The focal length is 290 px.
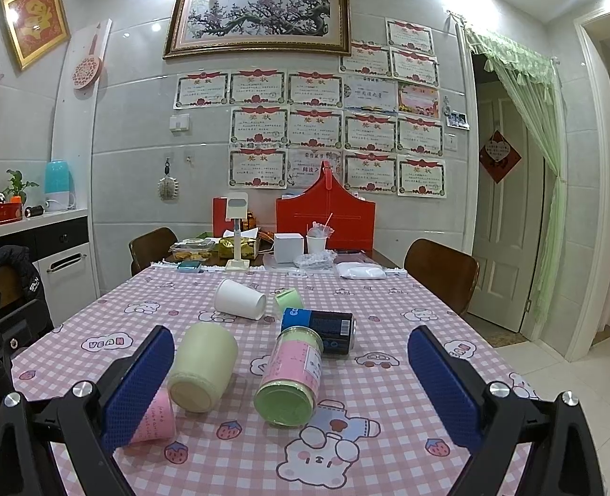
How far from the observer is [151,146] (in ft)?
4.212

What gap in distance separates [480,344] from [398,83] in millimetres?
1330

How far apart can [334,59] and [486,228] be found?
178.2 centimetres

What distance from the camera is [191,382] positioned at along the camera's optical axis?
0.273m

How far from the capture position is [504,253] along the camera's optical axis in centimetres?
195.3

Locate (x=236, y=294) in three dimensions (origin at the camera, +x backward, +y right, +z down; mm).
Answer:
(-550, -132, 89)

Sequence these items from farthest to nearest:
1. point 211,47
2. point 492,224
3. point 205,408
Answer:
1. point 492,224
2. point 211,47
3. point 205,408

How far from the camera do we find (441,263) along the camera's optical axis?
92.3 cm

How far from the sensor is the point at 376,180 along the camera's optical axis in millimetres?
1383

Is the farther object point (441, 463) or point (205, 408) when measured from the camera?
point (205, 408)

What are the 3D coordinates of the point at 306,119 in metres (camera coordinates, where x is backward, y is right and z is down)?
(-1.306, 0.010, -0.611)

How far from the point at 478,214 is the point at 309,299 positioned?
2119 millimetres

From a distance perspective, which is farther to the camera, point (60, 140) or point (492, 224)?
point (492, 224)

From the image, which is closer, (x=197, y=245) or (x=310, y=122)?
(x=197, y=245)

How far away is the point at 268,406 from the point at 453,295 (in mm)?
715

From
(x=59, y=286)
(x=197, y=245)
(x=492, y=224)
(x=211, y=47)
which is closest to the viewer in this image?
(x=197, y=245)

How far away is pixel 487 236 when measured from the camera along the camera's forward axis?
209.4 centimetres

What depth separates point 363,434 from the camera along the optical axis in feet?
0.900

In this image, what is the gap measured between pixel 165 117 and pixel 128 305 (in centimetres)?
109.5

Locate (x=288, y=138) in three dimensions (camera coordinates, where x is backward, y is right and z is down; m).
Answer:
(-1.320, -0.074, -0.519)

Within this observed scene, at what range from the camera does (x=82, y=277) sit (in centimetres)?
125.7

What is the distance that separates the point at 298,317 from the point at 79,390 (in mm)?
394

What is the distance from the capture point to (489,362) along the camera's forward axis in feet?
1.289
